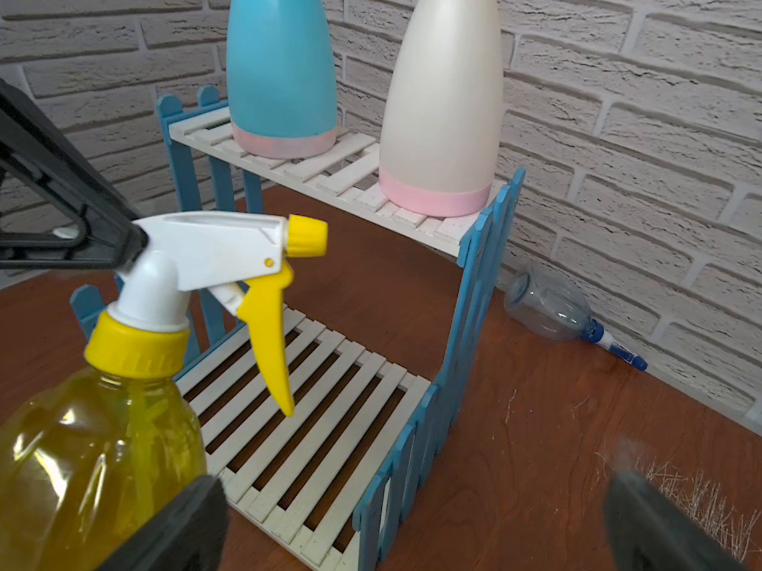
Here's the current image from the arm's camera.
[request] Would someone who claims the yellow container at <99, 450> lies right of the image centre be mistaken?
[reply] Yes.
[request] Measuring x from the photo's centre, increasing to the right, is the yellow container at <99, 450>'s horizontal error positive or negative?
[reply] Negative.
